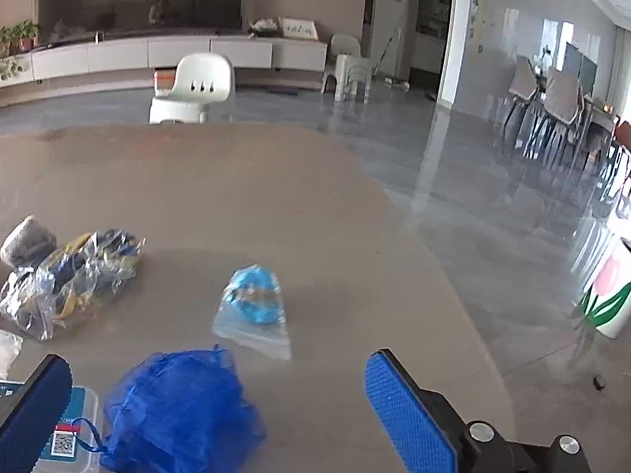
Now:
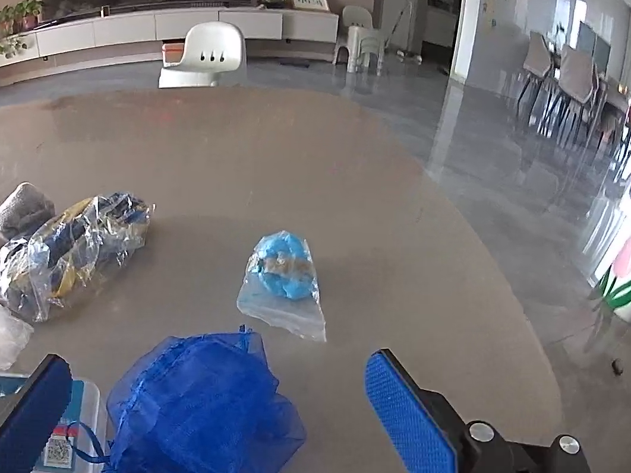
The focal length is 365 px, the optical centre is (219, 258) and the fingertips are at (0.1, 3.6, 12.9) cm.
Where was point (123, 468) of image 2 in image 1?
[117, 457]
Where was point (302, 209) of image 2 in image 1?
[279, 243]
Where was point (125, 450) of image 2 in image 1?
[119, 442]
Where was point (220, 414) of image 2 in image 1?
[196, 412]
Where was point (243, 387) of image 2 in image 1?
[215, 392]
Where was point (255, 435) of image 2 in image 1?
[223, 431]
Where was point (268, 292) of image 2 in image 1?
[240, 318]
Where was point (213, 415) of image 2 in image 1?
[190, 413]
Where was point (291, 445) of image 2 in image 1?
[255, 441]
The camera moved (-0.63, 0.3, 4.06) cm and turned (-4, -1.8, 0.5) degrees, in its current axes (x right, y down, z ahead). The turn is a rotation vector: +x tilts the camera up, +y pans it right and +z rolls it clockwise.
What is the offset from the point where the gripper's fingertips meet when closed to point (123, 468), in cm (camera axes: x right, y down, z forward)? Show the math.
Match in image 1: (117, 457)
Lens distortion: significant, but it mostly cancels in the depth
Corrected for the turn = (117, 457) rotated by (4, 1.8, -0.5) degrees = (134, 424)
Disparity in y = 424 - 468 = -44 px
Pixels from centre = 424 - 258 = 166 px
Depth = (focal length · move down - pixels from centre · move ahead) / disparity = (365 · 0.3 - 166 · 4.06) / (-44) = (109.5 - 673.96) / (-44) = -564.46 / (-44) = 12.8 cm
Right of the camera ≈ -3.9 cm
Down from the camera ≈ 8.6 cm
Offset = (right, down, depth) - fingertips = (-3.9, 8.6, 12.8) - (0.1, 3.6, 12.9) = (-4.0, 5.0, -0.1) cm
If I closed now, would that point be between the fingertips? no
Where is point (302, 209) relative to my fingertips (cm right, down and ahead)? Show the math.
Match in image 1: (279, 243)
Lens distortion: too large to triangulate
Depth ≈ 31.1 cm
Right of the camera ≈ 7.2 cm
Down from the camera ≈ -4.3 cm
Offset = (right, down, depth) - fingertips = (7.2, -4.3, 31.1) - (0.1, 3.6, 12.9) = (7.1, -7.9, 18.2) cm
If I closed now, would that point be between the fingertips? no
